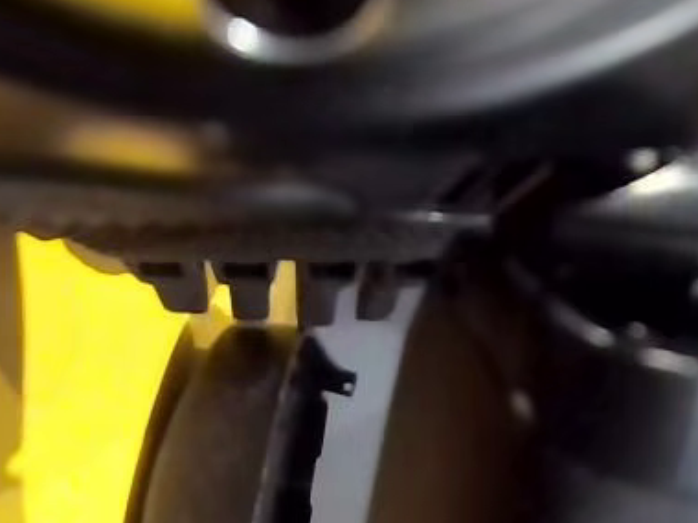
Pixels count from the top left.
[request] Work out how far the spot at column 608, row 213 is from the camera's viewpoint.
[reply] 57 mm
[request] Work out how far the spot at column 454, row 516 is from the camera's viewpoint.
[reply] 54 mm
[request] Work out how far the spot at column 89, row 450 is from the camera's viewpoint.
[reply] 144 mm
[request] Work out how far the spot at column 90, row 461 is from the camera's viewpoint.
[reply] 145 mm
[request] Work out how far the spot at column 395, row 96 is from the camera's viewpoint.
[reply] 47 mm
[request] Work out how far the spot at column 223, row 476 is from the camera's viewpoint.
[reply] 173 mm
